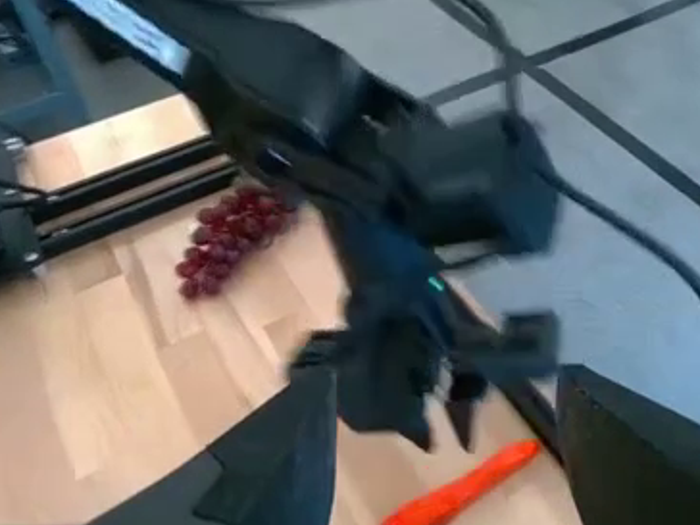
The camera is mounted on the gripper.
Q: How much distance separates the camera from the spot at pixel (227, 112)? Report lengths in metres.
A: Roughly 0.343 metres
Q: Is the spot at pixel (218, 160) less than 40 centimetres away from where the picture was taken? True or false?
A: False
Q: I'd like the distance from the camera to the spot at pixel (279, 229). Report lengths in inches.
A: Roughly 26.0 inches
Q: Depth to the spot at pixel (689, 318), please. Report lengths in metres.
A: Roughly 1.464 metres
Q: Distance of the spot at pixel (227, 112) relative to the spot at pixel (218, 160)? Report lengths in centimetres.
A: Roughly 39.5 centimetres
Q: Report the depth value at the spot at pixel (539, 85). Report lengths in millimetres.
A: Roughly 2153 millimetres
